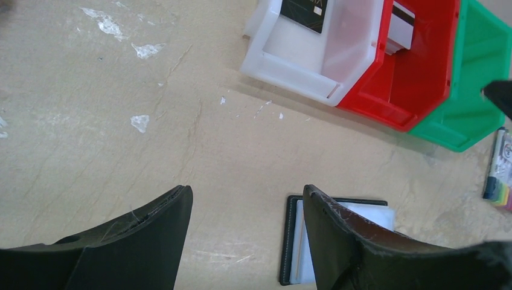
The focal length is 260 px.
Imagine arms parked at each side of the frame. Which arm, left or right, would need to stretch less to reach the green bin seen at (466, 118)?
Right.
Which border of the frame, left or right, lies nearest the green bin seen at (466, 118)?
Right.
